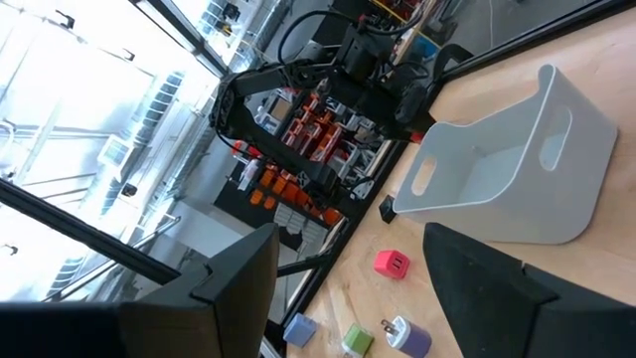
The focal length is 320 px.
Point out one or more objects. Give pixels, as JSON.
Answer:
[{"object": "bin", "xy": [507, 173]}]

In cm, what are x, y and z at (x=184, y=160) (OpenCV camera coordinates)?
(-192.8, -30.3, 457.9)

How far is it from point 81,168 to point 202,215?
1657 mm

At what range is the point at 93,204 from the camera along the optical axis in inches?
153.53

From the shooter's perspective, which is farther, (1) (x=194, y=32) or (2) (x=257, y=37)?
(2) (x=257, y=37)

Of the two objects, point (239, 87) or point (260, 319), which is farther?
point (239, 87)

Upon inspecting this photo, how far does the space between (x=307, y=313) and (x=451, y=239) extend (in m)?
0.736

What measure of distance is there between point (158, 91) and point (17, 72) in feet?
4.866

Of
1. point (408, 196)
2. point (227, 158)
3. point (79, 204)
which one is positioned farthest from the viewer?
point (227, 158)

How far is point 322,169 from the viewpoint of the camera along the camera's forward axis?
742 millimetres

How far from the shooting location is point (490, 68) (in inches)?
22.37

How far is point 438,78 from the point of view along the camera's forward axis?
740 mm

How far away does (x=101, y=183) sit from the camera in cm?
390.9

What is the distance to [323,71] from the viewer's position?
1.678 ft

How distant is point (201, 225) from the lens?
487.8 centimetres

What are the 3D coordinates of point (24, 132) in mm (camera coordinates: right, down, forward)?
(-2580, -430, 2783)

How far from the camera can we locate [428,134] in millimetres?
433

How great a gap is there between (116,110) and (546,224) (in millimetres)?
4415
